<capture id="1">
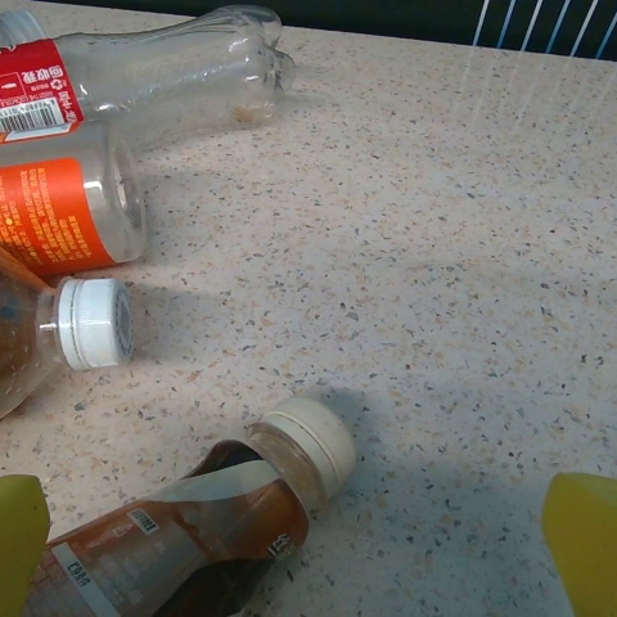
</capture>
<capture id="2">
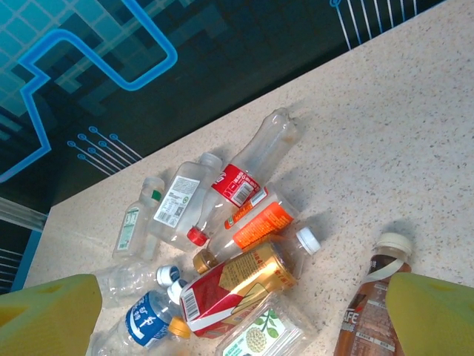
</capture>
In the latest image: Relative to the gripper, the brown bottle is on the right.
